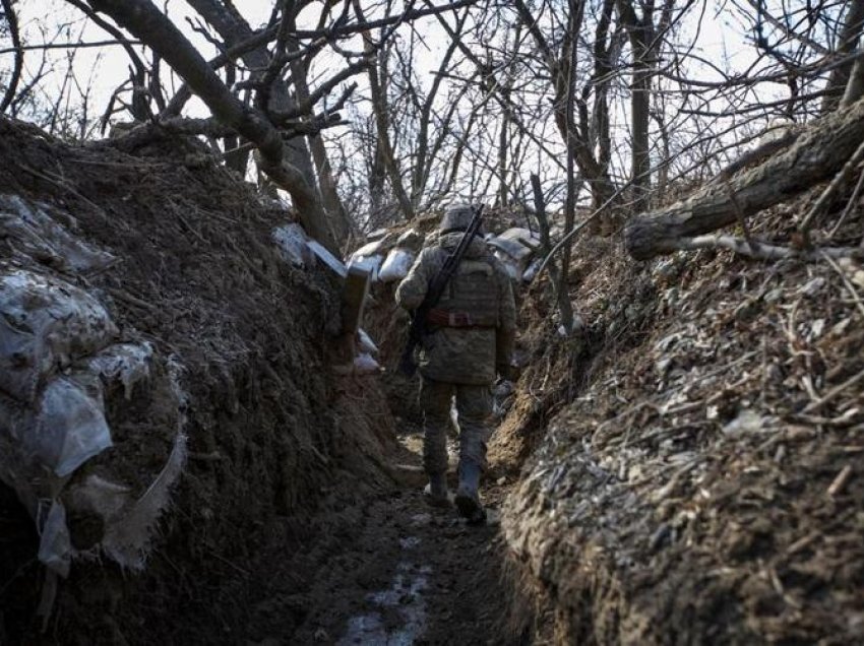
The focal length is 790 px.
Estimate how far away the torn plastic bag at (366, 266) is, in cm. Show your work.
Edges: (347, 263), (381, 263)
Real span ≈ 37.2 cm
Span in pixels = 381 − 347 = 34 px
Distance = focal length × real span ÷ span in pixels = 790 × 37.2 ÷ 34 = 864.4 cm
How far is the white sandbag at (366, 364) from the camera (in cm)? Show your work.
Edges: (353, 364), (379, 364)
Real span ≈ 20.2 cm
Span in pixels = 379 − 353 = 26 px
Distance = focal length × real span ÷ span in pixels = 790 × 20.2 ÷ 26 = 613.8 cm
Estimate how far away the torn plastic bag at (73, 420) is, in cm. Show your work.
Edges: (49, 382), (99, 454)
Real span ≈ 30.0 cm
Span in pixels = √((99 − 49)² + (454 − 382)²) = 88 px
Distance = focal length × real span ÷ span in pixels = 790 × 30.0 ÷ 88 = 269.3 cm
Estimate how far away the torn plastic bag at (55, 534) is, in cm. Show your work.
Edges: (61, 503), (53, 571)
Real span ≈ 22.1 cm
Span in pixels = √((61 − 53)² + (571 − 503)²) = 68 px
Distance = focal length × real span ÷ span in pixels = 790 × 22.1 ÷ 68 = 256.8 cm
